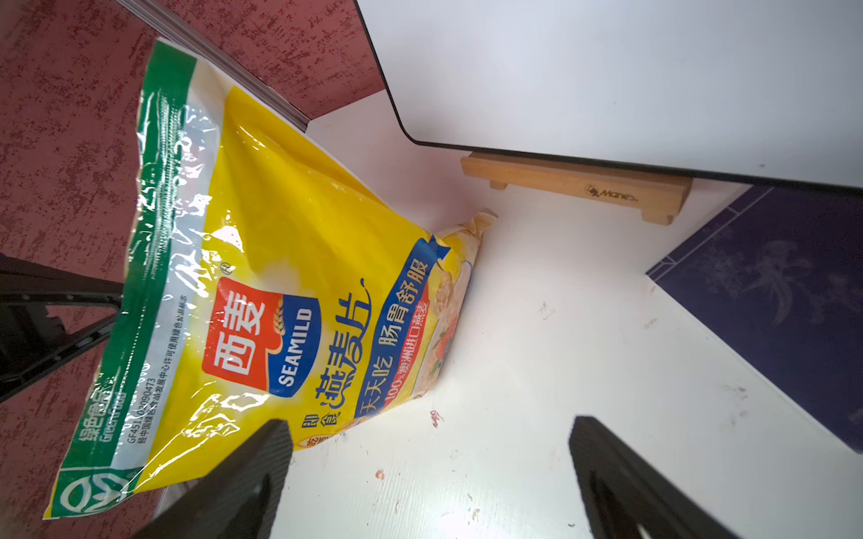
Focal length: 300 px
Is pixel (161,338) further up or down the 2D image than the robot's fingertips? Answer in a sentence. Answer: In the 2D image, pixel (161,338) appears further up.
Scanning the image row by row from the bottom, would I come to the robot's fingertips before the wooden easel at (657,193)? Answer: Yes.
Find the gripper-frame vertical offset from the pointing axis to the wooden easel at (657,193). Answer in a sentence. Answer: It's 3.6 cm up.
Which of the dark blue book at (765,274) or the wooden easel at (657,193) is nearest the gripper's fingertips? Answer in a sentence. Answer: Pretty sure it's the wooden easel.
